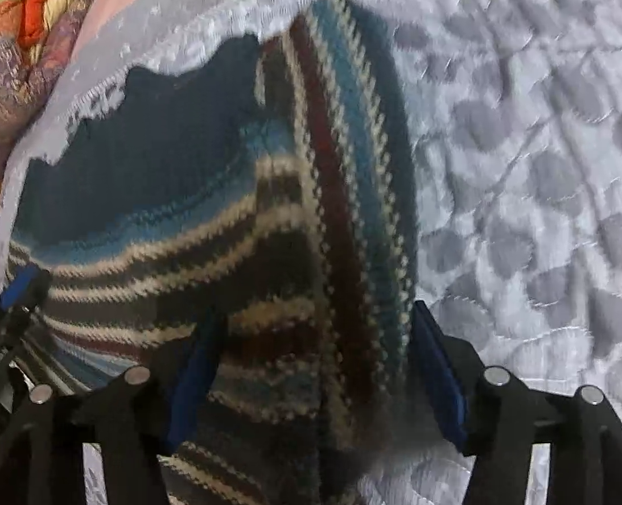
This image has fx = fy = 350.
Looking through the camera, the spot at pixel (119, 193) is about 20.4 cm away.
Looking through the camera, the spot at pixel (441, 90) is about 12.7 cm away.
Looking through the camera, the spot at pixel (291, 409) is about 10.8 cm away.
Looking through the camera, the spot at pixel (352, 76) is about 11.1 cm away.
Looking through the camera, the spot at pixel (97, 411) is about 6.7 cm away.
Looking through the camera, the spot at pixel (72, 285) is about 21.4 cm away.
